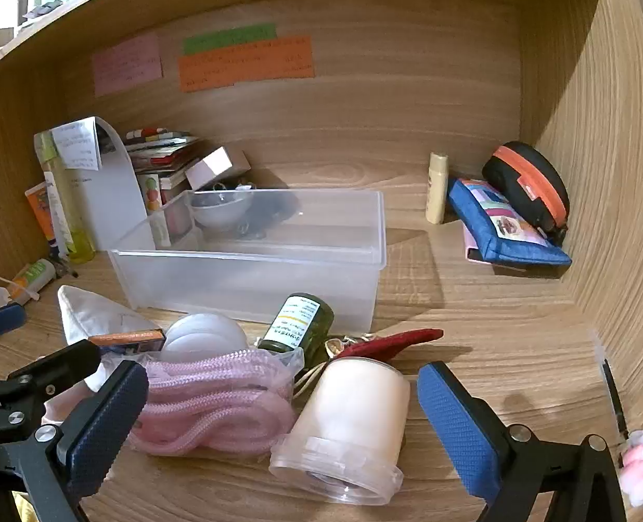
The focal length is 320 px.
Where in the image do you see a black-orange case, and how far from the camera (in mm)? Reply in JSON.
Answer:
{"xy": [529, 184], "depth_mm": 305}

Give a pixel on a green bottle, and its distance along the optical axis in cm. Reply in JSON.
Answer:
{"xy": [300, 327], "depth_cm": 22.3}

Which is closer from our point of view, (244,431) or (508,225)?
(244,431)

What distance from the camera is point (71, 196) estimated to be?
1.188 ft

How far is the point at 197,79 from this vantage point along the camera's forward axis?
41.2 cm

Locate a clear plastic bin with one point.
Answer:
[256, 273]

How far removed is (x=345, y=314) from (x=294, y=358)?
0.10 metres

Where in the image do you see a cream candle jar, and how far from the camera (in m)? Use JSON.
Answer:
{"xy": [349, 423], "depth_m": 0.133}

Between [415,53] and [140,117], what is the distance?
1.466ft

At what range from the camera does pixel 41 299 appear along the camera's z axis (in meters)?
0.32

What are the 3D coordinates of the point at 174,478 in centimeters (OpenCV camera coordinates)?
(-9.0, 13.9, 15.5)

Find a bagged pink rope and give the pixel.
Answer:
[214,397]

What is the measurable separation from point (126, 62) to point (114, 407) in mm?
558

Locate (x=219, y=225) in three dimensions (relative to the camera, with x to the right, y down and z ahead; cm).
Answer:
(-13.6, -4.8, 41.6)

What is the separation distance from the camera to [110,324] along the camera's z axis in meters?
0.17

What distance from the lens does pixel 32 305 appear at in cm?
30.7

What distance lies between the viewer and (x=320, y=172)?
48.1cm

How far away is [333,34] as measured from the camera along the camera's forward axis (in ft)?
1.22

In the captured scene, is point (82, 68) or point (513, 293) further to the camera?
point (82, 68)

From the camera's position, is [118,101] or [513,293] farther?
[118,101]

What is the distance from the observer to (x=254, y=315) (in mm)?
285

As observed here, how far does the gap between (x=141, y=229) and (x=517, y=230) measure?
414 millimetres

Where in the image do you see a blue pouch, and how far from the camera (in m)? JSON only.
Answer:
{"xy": [505, 226], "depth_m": 0.313}
